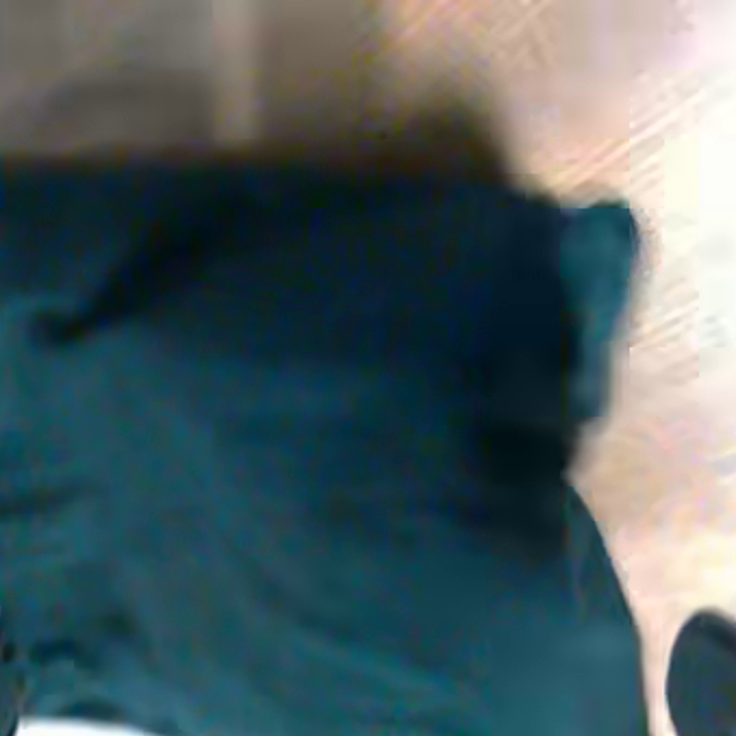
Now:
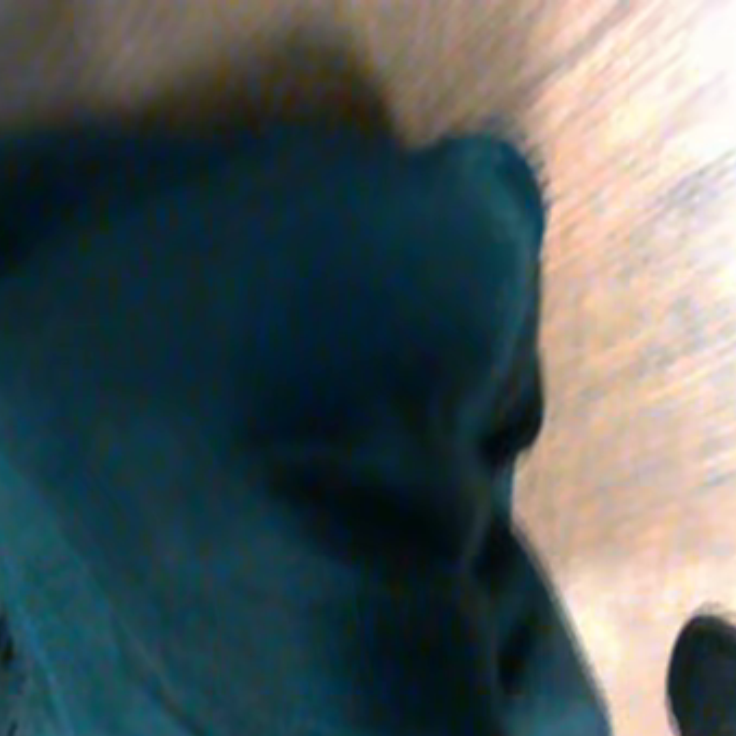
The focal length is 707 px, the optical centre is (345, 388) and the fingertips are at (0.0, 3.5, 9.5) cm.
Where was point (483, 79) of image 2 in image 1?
[587, 148]
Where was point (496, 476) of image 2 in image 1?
[571, 448]
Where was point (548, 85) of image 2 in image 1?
[635, 156]
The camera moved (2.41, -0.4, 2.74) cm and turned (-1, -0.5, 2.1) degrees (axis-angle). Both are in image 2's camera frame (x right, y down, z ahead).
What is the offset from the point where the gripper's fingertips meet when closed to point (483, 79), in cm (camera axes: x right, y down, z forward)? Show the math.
Match in image 1: (587, 148)
Lens distortion: small
Without the rotation = (587, 148) rotated by (1, 0.5, -2.1) degrees = (586, 124)
Disparity in x = 586 - 483 = 103 px
Pixels from centre = 586 - 345 = 241 px
Depth = (focal length · move right - pixels from centre · move ahead) / disparity = (707 · 2.41 - 241 · 2.74) / 103 = (1703.87 - 660.34) / 103 = 1043.53 / 103 = 10.1 cm
Right of the camera = (x - centre x) · depth / focal length = (483 - 345) · 10.1 / 707 = 2.0 cm
Down from the camera = (y - centre y) · depth / focal length = (79 - 388) · 10.1 / 707 = -4.4 cm
Offset = (right, down, depth) - fingertips = (2.0, -4.4, 10.1) - (0.0, 3.5, 9.5) = (2.0, -7.9, 0.6) cm
Between the fingers? no
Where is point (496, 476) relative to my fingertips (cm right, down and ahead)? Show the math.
Match in image 1: (571, 448)
Lens distortion: small
Without the rotation = (571, 448) rotated by (1, 0.5, -2.1) degrees = (579, 427)
Disparity in x = 579 - 496 = 83 px
Pixels from centre = 579 - 345 = 234 px
Depth = (focal length · move right - pixels from centre · move ahead) / disparity = (707 · 2.41 - 234 · 2.74) / 83 = (1703.87 - 641.16) / 83 = 1062.71 / 83 = 12.8 cm
Right of the camera = (x - centre x) · depth / focal length = (496 - 345) · 12.8 / 707 = 2.7 cm
Down from the camera = (y - centre y) · depth / focal length = (476 - 388) · 12.8 / 707 = 1.6 cm
Offset = (right, down, depth) - fingertips = (2.7, 1.6, 12.8) - (0.0, 3.5, 9.5) = (2.7, -1.9, 3.3) cm
Between the fingers? no
